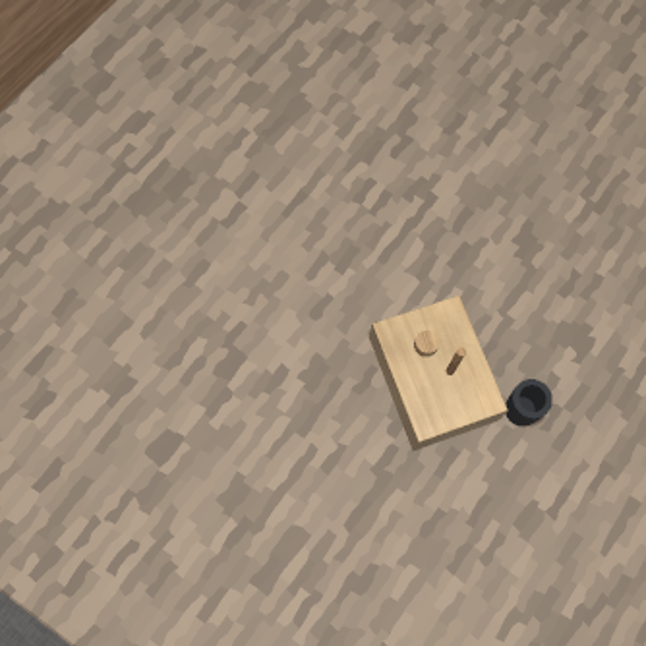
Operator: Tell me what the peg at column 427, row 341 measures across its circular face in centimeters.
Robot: Approximately 1.9 centimetres.
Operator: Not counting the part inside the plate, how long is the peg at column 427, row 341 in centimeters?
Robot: Approximately 1.1 centimetres.
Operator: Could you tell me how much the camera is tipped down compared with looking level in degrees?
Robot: Approximately 70°.
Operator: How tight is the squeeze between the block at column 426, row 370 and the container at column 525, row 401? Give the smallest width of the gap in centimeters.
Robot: Approximately 0.6 centimetres.
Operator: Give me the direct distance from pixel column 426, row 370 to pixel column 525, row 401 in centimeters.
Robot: Approximately 9.1 centimetres.
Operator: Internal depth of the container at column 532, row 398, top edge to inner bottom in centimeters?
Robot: Approximately 3.2 centimetres.
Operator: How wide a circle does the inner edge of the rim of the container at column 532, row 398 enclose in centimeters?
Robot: Approximately 2.2 centimetres.
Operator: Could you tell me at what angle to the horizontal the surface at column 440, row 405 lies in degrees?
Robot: Approximately 0°.
